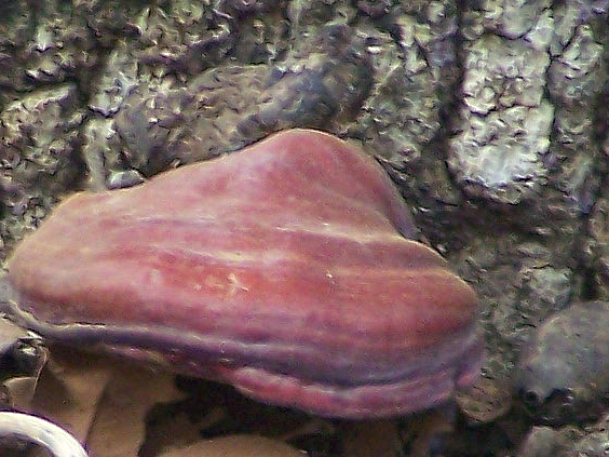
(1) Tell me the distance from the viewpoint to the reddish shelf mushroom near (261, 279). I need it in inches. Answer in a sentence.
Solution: The estimated depth of the reddish shelf mushroom near (261, 279) from the camera is 10.7 in.
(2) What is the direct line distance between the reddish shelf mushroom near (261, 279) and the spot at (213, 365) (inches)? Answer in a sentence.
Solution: Taking depth into account, the reddish shelf mushroom near (261, 279) and the spot at (213, 365) are 0.8 in apart.
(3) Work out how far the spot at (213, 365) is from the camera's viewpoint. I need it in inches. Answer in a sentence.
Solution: Measured from the camera, the spot at (213, 365) is 10.7 in away.
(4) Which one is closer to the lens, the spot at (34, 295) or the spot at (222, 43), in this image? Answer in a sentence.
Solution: The nearer to the camera, of the spot at (34, 295) and the spot at (222, 43), is the spot at (34, 295).
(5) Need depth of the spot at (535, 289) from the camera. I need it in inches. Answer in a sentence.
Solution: The z-distance from the camera to the spot at (535, 289) is 14.3 in.
